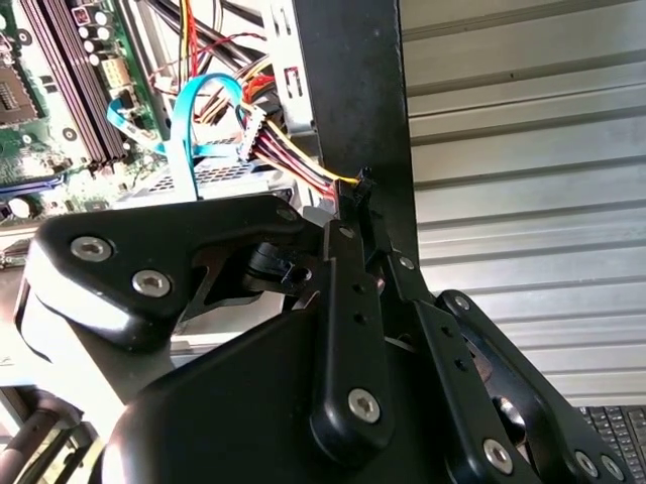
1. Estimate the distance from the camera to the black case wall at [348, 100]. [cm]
15.0 centimetres
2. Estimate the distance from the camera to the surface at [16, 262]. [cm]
40.2 centimetres
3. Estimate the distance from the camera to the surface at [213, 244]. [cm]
9.3 centimetres
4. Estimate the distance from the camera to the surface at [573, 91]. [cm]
29.9 centimetres
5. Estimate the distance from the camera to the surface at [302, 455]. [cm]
6.2 centimetres
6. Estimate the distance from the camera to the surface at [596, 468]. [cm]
7.9 centimetres
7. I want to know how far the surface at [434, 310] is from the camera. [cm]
10.2 centimetres
